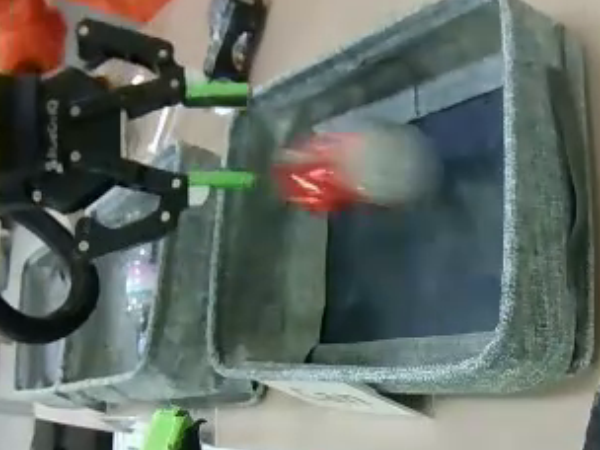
depth to the spot at (360, 439): 20.2 inches.
depth diff the spot at (366, 176) - the spot at (553, 407): 3.6 inches.
more remote of the spot at (431, 273) and the spot at (117, 0): The spot at (117, 0).
camera depth of the spot at (293, 300): 22.8 inches.
range to the spot at (101, 346): 32.5 inches.
real distance the spot at (101, 346) to the spot at (293, 300): 13.7 inches.
straight-line distance the spot at (366, 176) to the spot at (117, 0): 31.2 inches.
